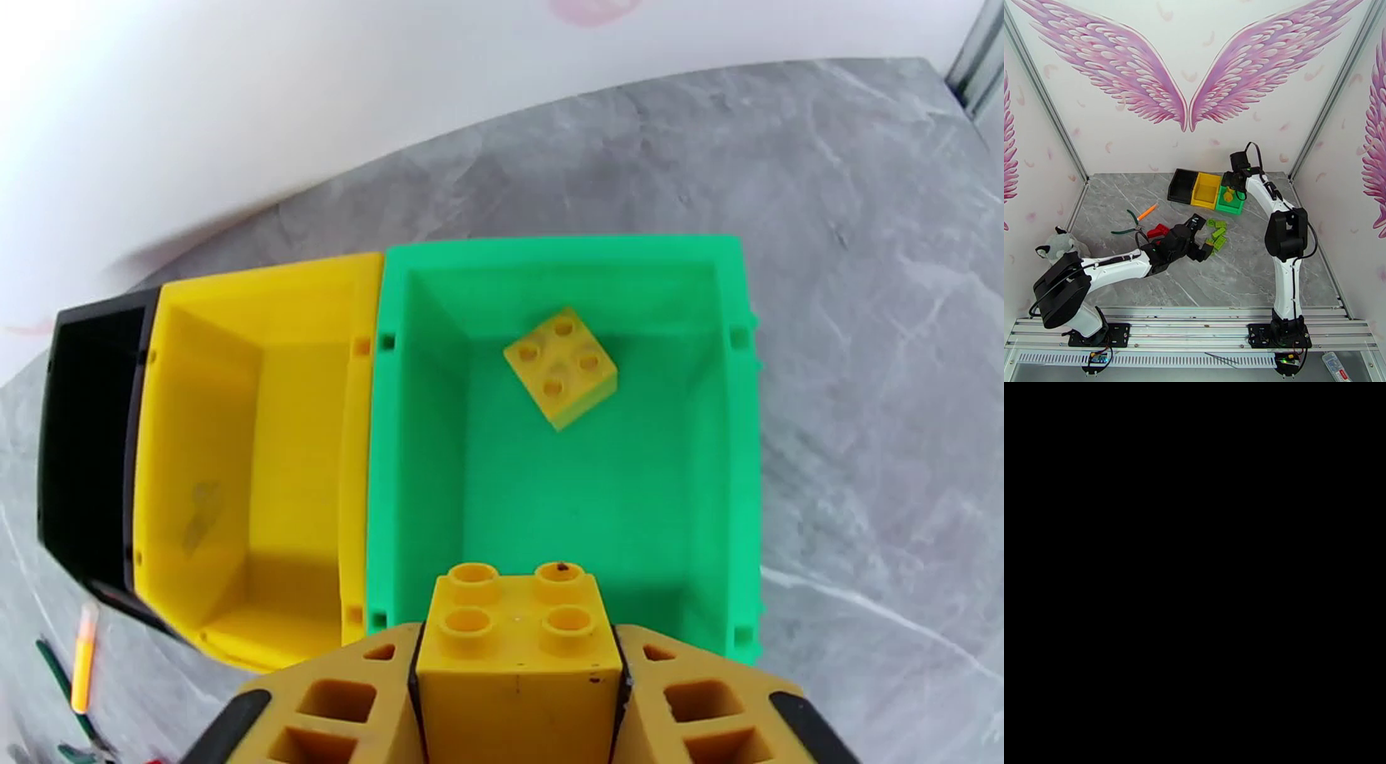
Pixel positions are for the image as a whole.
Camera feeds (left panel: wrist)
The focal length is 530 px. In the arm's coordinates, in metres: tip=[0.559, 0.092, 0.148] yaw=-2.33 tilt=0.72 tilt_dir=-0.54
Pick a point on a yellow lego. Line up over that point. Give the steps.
Yellow lego: at (522, 635)
Spot straight below the gripper: (529, 648)
Error right in the image: about 0.002 m
Error up in the image: about 0.006 m
Image right, in the arm's axes = (cos(yaw), sin(yaw)) = (cos(-2.33), sin(-2.33)) = (-0.688, -0.725)
Image up, in the arm's axes = (-sin(yaw), cos(yaw)) = (0.725, -0.688)
Move = error right * image right + error up * image up = 0.002 * (-0.688, -0.725) + 0.006 * (0.725, -0.688) = (0.003, -0.006) m
Goal = tip + move = (0.559, 0.092) + (0.003, -0.006) = (0.562, 0.086) m
Length of the move = sqrt(0.003^2 + (-0.006)^2) = 0.007 m
Already lined up (within 0.02 m)? 0.007 < 0.02, so yes
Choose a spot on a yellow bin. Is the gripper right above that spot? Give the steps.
Yellow bin: at (252, 427)
Spot straight below the gripper: (529, 648)
Error right in the image: about -0.170 m
Error up in the image: about 0.063 m
Image right, in the arm's axes = (cos(yaw), sin(yaw)) = (cos(-2.33), sin(-2.33)) = (-0.688, -0.725)
Image up, in the arm's axes = (-sin(yaw), cos(yaw)) = (0.725, -0.688)
Move = error right * image right + error up * image up = -0.170 * (-0.688, -0.725) + 0.063 * (0.725, -0.688) = (0.163, 0.080) m
Goal = tip + move = (0.559, 0.092) + (0.163, 0.080) = (0.722, 0.172) m
Length of the move = sqrt(0.163^2 + 0.080^2) = 0.182 m
Lined up (within 0.02 m)? 0.182 >= 0.02, so no
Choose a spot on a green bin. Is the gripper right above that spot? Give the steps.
Green bin: at (427, 415)
Spot straight below the gripper: (529, 648)
Error right in the image: about -0.050 m
Error up in the image: about 0.059 m
Image right, in the arm's axes = (cos(yaw), sin(yaw)) = (cos(-2.33), sin(-2.33)) = (-0.688, -0.725)
Image up, in the arm's axes = (-sin(yaw), cos(yaw)) = (0.725, -0.688)
Move = error right * image right + error up * image up = -0.050 * (-0.688, -0.725) + 0.059 * (0.725, -0.688) = (0.077, -0.004) m
Goal = tip + move = (0.559, 0.092) + (0.077, -0.004) = (0.636, 0.088) m
Length of the move = sqrt(0.077^2 + (-0.004)^2) = 0.077 m
Lined up (within 0.02 m)? 0.077 >= 0.02, so no
